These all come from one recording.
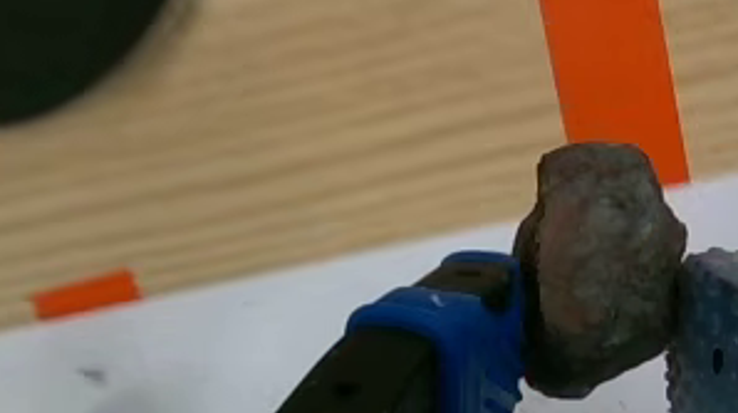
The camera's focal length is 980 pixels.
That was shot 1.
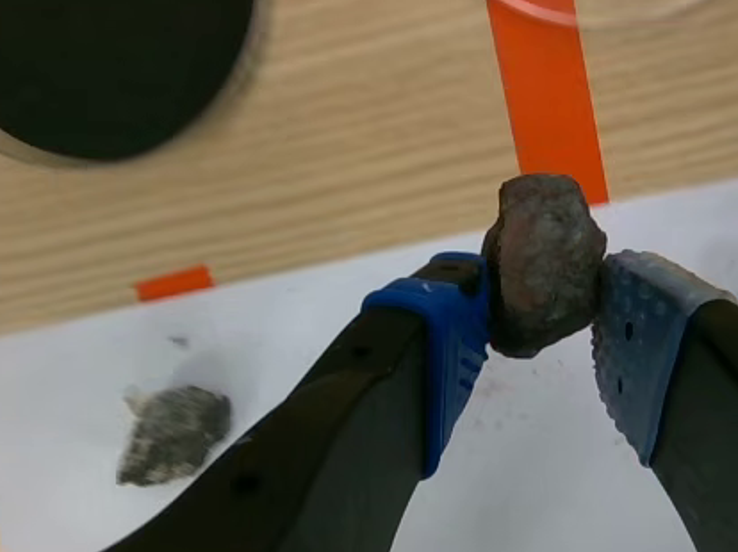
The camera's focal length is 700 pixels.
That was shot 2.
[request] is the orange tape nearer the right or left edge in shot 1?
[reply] right
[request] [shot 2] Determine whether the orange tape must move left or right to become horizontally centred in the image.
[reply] left
